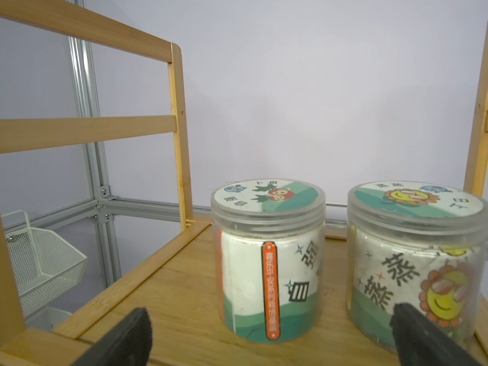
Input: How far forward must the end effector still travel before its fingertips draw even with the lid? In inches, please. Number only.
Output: 3.8
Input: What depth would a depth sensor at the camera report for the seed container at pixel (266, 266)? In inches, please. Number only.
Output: 6.2
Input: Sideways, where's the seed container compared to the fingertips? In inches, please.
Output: left: 0.1
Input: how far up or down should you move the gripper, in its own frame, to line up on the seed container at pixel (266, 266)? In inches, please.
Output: down: 1.2
